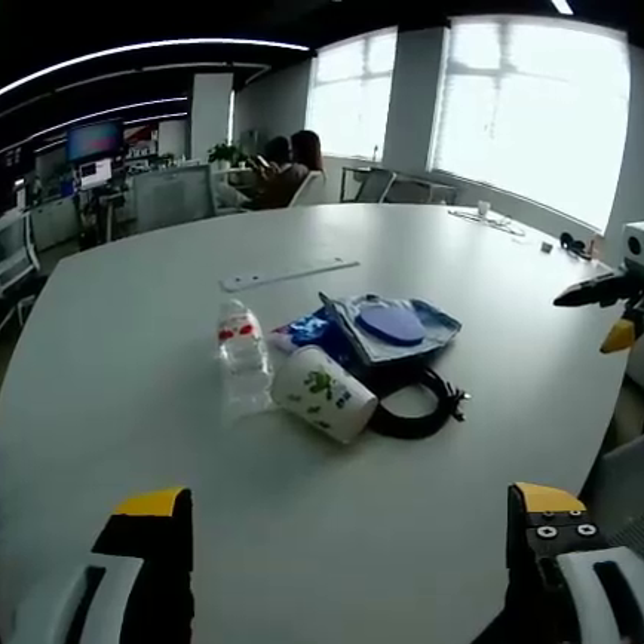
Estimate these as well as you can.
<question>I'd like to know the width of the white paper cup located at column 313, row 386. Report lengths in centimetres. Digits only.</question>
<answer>5.6</answer>
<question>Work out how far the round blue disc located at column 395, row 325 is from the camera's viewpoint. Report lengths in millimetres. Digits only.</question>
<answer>403</answer>
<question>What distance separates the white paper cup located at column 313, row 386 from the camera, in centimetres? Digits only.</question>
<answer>27.2</answer>
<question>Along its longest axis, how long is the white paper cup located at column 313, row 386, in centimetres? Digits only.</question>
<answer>9.3</answer>
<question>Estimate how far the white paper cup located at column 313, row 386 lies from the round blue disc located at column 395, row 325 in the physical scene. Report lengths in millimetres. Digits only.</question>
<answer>172</answer>
